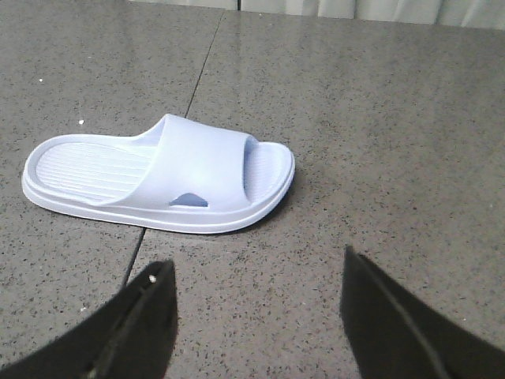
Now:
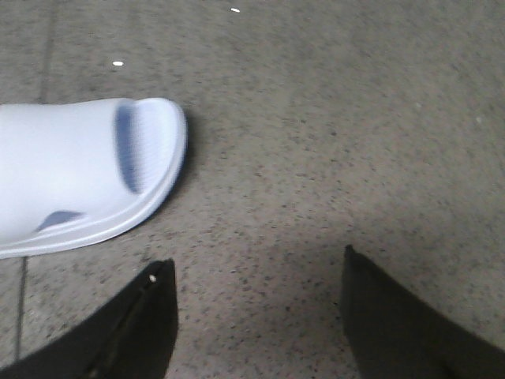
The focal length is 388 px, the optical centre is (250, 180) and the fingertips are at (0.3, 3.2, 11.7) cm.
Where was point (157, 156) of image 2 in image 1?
[269, 181]
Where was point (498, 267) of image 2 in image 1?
out of view
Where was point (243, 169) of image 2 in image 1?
[332, 214]
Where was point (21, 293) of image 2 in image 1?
[135, 254]
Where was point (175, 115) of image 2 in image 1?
[288, 157]
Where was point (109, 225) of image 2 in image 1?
[221, 220]
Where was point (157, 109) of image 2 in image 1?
[273, 150]
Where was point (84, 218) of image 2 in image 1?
[206, 206]
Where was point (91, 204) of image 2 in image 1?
[216, 196]
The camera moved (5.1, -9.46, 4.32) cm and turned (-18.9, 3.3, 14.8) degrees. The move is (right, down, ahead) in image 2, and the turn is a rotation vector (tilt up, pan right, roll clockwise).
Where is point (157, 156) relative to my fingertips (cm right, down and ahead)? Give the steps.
Same point in image 1: (269, 181)
Lens distortion: small
With the camera's turn undone = (269, 181) rotated by (18.9, -3.3, -14.8) degrees = (230, 47)
Shift in y = 47 - 156 = -109 px
Pixels from centre = 47 - 180 = -133 px
Depth = (focal length · move down - pixels from centre · move ahead) / shift = (388 · (-9.46) - (-133) · 4.32) / (-109) = (-3670.48 - (-574.56)) / (-109) = -3095.92 / (-109) = 28.4 cm
Right of the camera = (x - centre x) · depth / focal length = (157 - 250) · 28.4 / 388 = -6.8 cm
Down from the camera = (y - centre y) · depth / focal length = (156 - 180) · 28.4 / 388 = -1.8 cm
Offset = (right, down, depth) - fingertips = (-6.8, -1.8, 28.4) - (0.3, 3.2, 11.7) = (-7.1, -5.0, 16.7) cm
Between the fingers? no
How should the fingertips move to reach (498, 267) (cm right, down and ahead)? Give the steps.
Same point in image 1: out of view, so can't triangulate
Estimated depth ≈ 26.2 cm
Right of the camera ≈ 16.6 cm
Down from the camera ≈ 5.8 cm
Offset = (right, down, depth) - fingertips = (16.6, 5.8, 26.2) - (0.3, 3.2, 11.7) = (16.3, 2.6, 14.5) cm
Between the fingers? no
